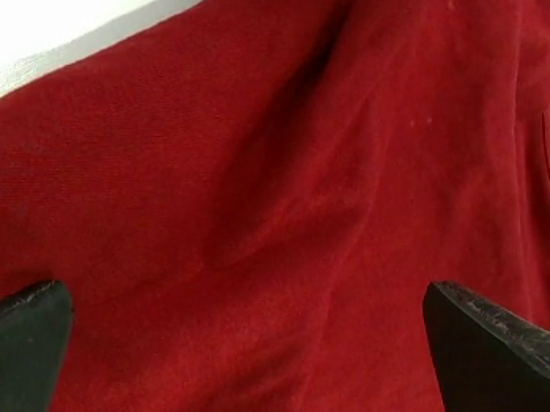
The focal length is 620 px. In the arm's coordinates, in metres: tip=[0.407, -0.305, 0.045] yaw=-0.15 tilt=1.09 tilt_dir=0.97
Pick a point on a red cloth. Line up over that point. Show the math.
Red cloth: at (248, 185)
Spot straight below the gripper: (208, 289)
Error right in the picture: about 0.013 m
Error up in the picture: about 0.027 m
Picture right, in the arm's axes = (cos(yaw), sin(yaw)) = (cos(-0.15), sin(-0.15)) = (0.989, -0.149)
Picture up, in the arm's axes = (-sin(yaw), cos(yaw)) = (0.149, 0.989)
Move = error right * picture right + error up * picture up = 0.013 * (0.989, -0.149) + 0.027 * (0.149, 0.989) = (0.017, 0.025) m
Target = tip + move = (0.407, -0.305) + (0.017, 0.025) = (0.424, -0.280) m
Length of the move = sqrt(0.017^2 + 0.025^2) = 0.030 m
Lined up to begin with (within 0.02 m)? 0.030 >= 0.02, so no
